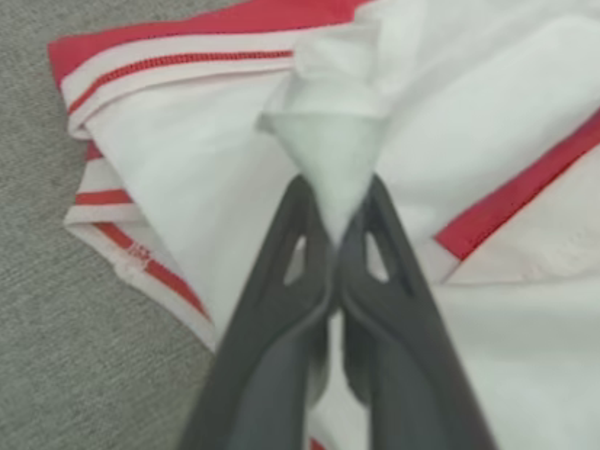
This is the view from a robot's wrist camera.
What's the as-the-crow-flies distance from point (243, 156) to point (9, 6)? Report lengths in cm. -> approximately 8.6 centimetres
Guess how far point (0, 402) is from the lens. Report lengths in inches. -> approximately 6.7 inches
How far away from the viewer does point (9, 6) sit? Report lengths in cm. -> approximately 19.2 centimetres
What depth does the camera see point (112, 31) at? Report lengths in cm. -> approximately 18.8 centimetres
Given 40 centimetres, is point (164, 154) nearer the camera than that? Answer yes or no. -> yes
